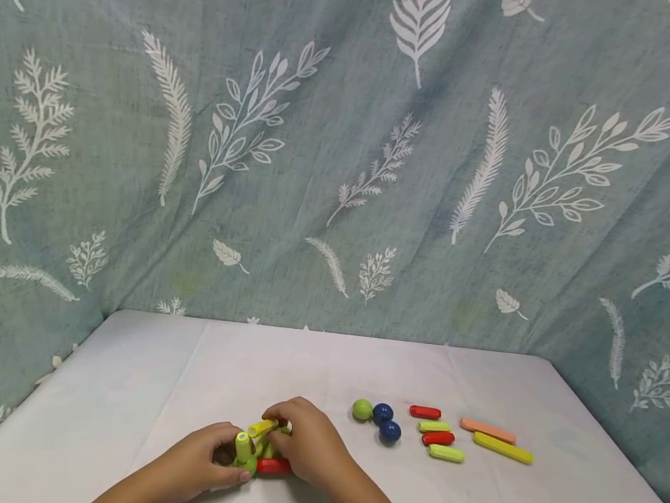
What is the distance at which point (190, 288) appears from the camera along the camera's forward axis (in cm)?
76.3

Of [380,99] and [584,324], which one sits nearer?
[380,99]

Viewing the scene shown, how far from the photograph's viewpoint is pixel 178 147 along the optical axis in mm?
581

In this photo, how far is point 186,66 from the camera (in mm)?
529

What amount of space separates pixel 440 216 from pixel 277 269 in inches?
13.90

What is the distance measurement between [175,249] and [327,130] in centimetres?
42.2

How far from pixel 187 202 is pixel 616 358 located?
87.3 centimetres

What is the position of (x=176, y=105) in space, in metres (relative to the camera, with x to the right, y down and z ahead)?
(-0.254, -0.260, 0.544)

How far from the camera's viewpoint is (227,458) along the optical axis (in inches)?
19.23

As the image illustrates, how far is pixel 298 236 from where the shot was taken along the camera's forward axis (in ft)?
2.260

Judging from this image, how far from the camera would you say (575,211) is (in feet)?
2.278

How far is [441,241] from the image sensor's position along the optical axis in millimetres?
732

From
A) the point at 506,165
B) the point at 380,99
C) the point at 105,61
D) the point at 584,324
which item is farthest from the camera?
the point at 584,324

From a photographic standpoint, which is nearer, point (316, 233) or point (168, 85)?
point (168, 85)

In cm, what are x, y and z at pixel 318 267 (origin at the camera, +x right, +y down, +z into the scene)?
(-3.7, 3.9, 74.7)

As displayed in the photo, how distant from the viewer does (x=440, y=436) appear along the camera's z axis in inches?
23.04

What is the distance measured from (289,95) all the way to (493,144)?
0.381 metres

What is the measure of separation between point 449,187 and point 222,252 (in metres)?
0.480

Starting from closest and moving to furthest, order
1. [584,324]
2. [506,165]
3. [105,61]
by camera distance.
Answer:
1. [105,61]
2. [506,165]
3. [584,324]

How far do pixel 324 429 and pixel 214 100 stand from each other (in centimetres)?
59.1

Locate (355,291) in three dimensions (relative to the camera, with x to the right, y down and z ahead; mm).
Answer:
(44, 98, 771)

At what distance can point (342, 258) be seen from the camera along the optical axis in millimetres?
745

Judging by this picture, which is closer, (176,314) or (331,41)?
(331,41)
